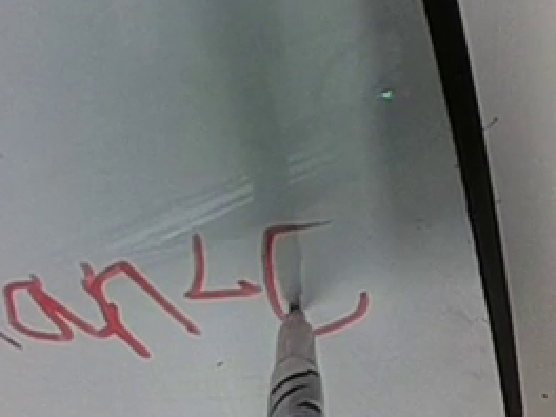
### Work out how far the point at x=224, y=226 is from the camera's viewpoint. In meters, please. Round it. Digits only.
0.15

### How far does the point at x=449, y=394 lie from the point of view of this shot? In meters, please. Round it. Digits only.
0.20

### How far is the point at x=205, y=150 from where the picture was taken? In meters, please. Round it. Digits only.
0.13

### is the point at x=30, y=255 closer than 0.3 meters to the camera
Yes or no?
yes

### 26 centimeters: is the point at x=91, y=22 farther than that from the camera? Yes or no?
no

